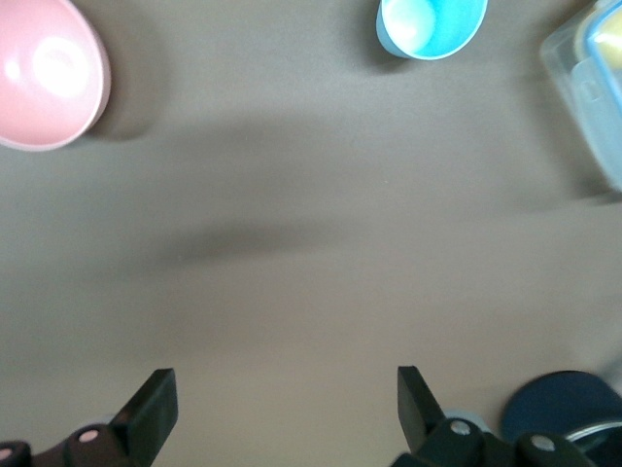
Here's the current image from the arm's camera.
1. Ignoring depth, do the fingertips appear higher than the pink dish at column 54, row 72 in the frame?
no
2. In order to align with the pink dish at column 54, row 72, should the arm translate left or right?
left
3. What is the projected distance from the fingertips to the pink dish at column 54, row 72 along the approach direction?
~210 millimeters
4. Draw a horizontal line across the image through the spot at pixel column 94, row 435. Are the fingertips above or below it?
above
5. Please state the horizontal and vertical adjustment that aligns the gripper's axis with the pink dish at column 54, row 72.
229 millimeters to the left, 189 millimeters up
